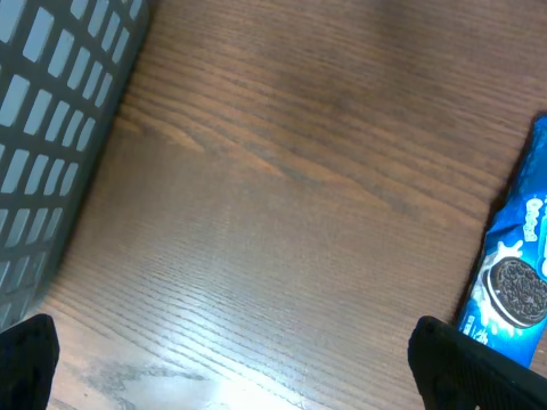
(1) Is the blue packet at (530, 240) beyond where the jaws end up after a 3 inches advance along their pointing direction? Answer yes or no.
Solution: yes
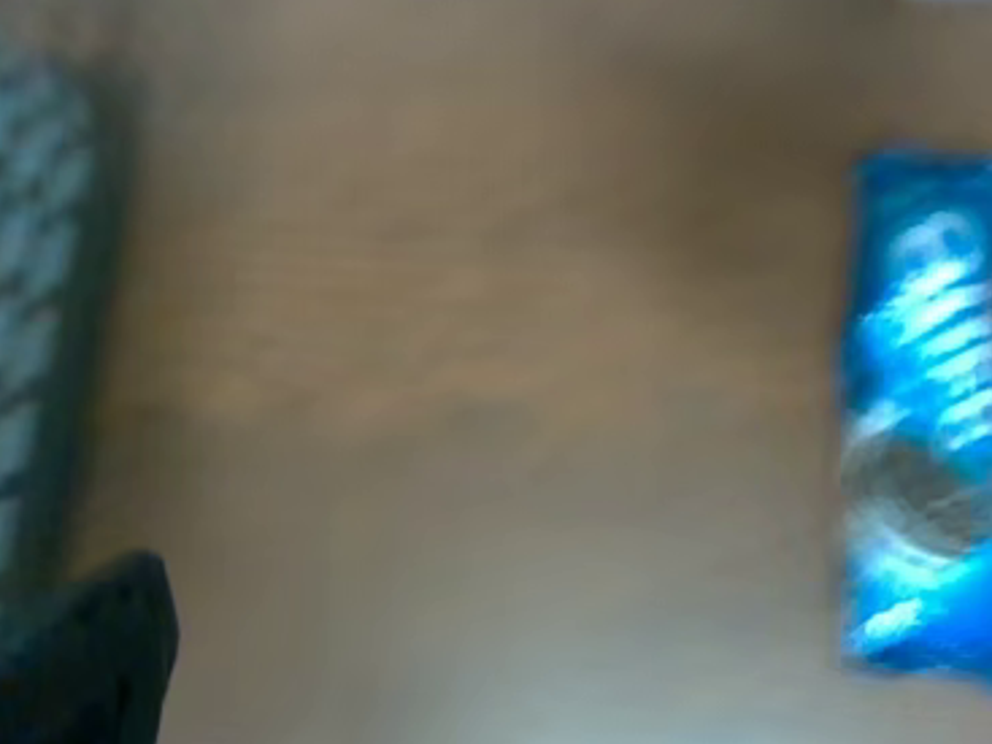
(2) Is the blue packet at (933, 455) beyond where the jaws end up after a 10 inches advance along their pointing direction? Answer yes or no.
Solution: no
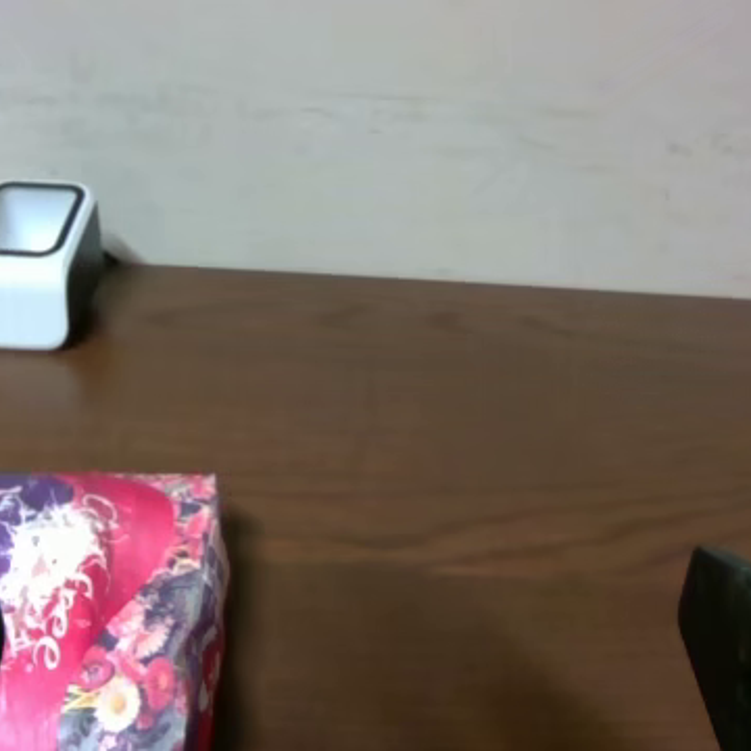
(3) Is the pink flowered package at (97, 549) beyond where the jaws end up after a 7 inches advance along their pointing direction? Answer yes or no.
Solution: no
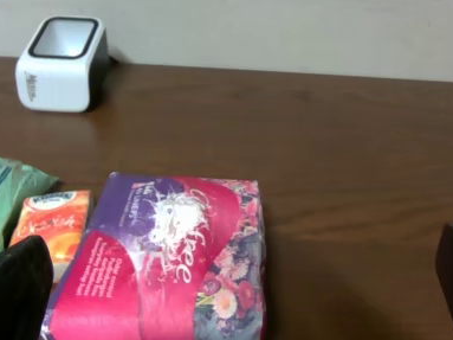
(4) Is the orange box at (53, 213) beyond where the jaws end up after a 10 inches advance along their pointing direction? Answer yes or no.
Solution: no
